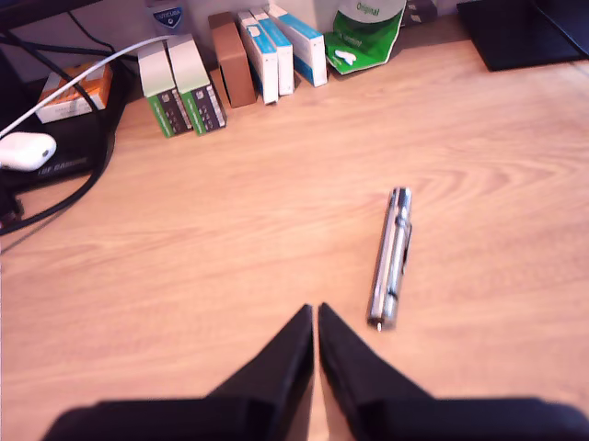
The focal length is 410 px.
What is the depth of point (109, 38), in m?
0.51
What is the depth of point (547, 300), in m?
0.23
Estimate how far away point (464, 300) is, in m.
0.24
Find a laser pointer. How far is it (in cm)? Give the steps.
Position in the image: (391, 258)
Edge pixels: (379, 256), (406, 261)
Span in pixels = √((406 − 379)² + (261 − 256)²) = 27 px
Real span ≈ 1.8 cm
Depth = focal length × real span / span in pixels = 410 × 1.8 / 27 = 27.3 cm
